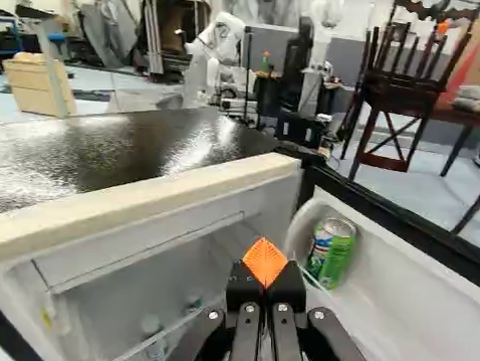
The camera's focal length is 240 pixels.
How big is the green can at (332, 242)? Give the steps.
Real size ≈ 11.4 cm
Endpoints: (322, 285), (339, 219)
Size in pixels = √((339 - 322)² + (285 - 219)²) = 68 px
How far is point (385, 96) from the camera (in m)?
1.722
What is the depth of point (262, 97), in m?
2.707
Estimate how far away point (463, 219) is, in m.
1.695
